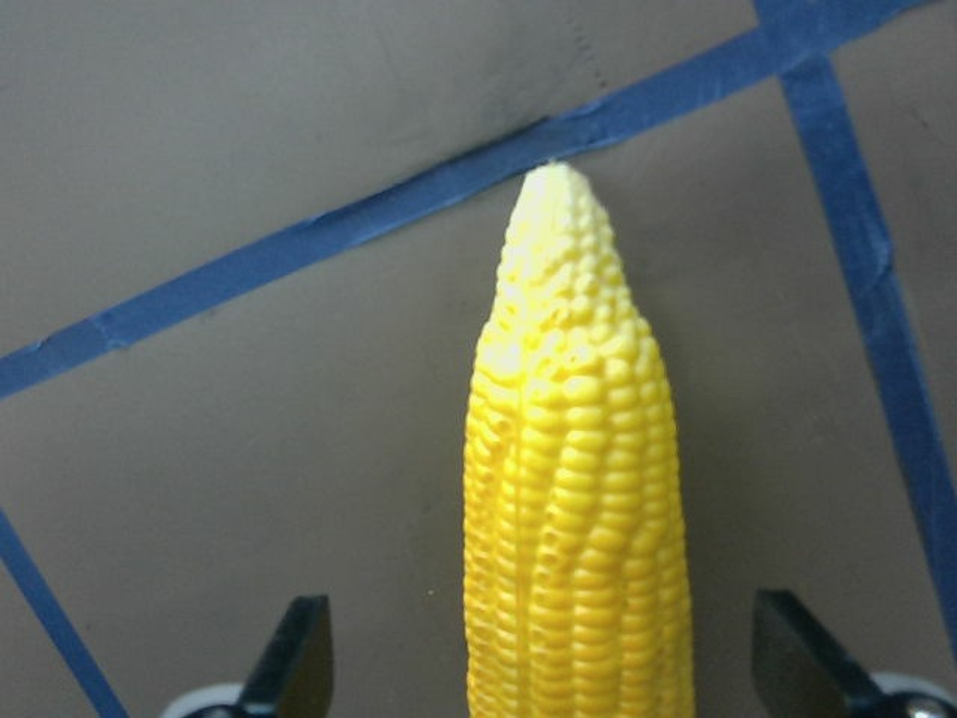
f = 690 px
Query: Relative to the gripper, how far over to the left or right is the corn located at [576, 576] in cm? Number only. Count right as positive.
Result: 0.5
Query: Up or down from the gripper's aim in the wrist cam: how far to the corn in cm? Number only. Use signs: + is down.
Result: -2.1
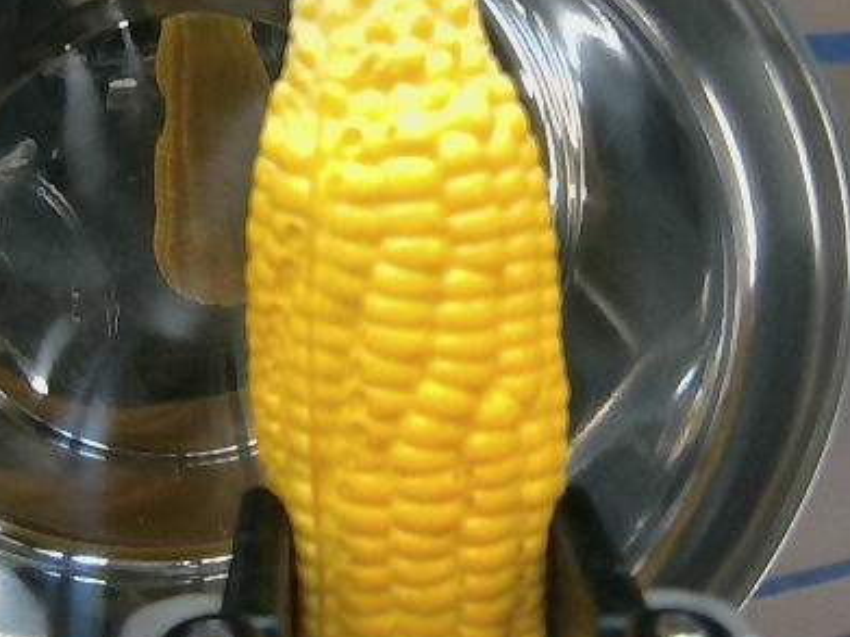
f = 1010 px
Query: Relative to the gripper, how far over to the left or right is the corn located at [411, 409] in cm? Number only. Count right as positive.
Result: -0.2
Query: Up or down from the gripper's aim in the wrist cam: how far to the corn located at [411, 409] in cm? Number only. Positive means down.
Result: -3.2
